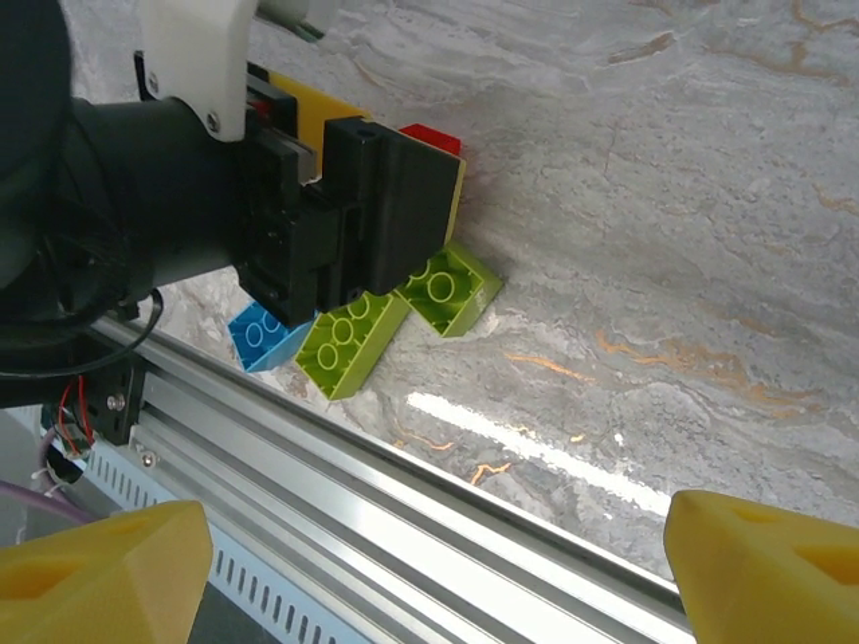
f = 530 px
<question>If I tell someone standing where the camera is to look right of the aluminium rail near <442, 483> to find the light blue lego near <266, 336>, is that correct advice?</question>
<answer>no</answer>
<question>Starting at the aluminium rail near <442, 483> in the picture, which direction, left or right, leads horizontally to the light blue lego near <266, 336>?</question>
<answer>left</answer>
